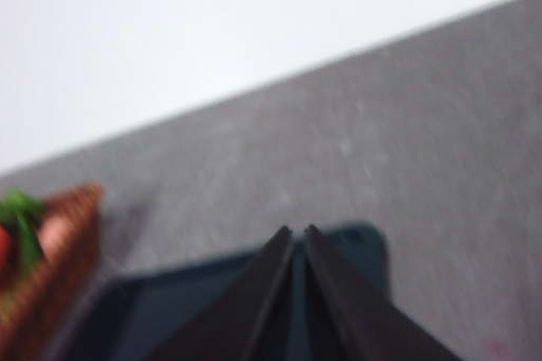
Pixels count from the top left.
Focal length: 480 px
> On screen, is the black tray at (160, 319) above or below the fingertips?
below
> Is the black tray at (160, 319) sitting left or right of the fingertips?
left
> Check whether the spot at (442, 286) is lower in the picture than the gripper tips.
yes
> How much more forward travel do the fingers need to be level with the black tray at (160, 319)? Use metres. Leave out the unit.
0.191
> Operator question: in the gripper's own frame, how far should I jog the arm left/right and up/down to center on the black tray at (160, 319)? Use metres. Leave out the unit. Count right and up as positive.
[-0.106, -0.205]
